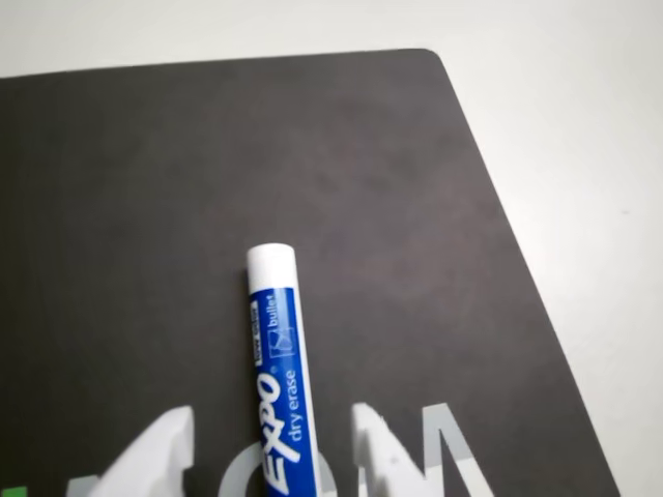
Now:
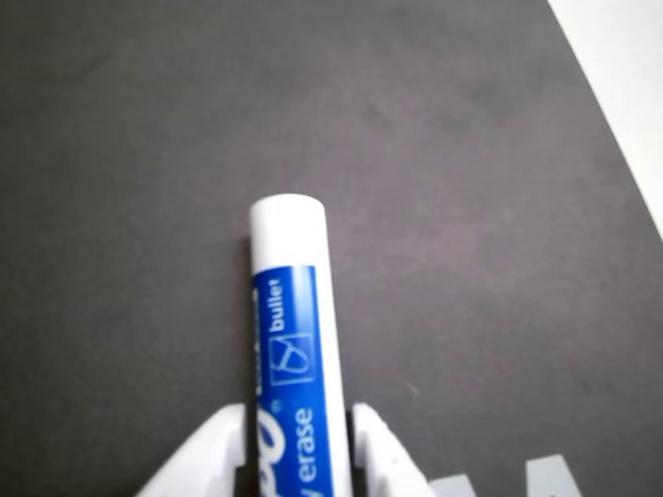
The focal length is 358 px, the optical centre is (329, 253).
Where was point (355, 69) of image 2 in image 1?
[314, 149]
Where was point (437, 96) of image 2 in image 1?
[370, 166]
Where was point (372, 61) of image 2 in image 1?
[325, 143]
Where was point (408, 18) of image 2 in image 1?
[351, 110]
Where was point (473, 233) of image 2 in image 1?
[392, 259]
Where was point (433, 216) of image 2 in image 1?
[366, 249]
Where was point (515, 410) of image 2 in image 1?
[416, 374]
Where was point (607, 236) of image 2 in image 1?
[484, 258]
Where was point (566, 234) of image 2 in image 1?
[455, 258]
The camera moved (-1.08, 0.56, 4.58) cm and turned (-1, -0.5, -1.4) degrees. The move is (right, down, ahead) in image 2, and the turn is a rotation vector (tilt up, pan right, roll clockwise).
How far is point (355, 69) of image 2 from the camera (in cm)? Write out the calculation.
Same point in image 1: (314, 149)
Lens distortion: small
With the camera's turn undone = (314, 149) rotated by (1, 0.5, 1.4) degrees = (320, 142)
Disparity in y = 142 − 69 = 73 px
Pixels from centre = 142 − 253 = -111 px
Depth = (focal length × move down − pixels from centre × move ahead) / disparity = (358 × 0.56 − (-111) × 4.58) / 73 = (200.48 − (-508.38)) / 73 = 708.86 / 73 = 9.7 cm
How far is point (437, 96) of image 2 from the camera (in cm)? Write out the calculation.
Same point in image 1: (370, 166)
Lens distortion: small
With the camera's turn undone = (370, 166) rotated by (1, 0.5, 1.4) degrees = (376, 160)
Disparity in y = 160 − 96 = 64 px
Pixels from centre = 160 − 253 = -93 px
Depth = (focal length × move down − pixels from centre × move ahead) / disparity = (358 × 0.56 − (-93) × 4.58) / 64 = (200.48 − (-425.94)) / 64 = 626.42 / 64 = 9.8 cm
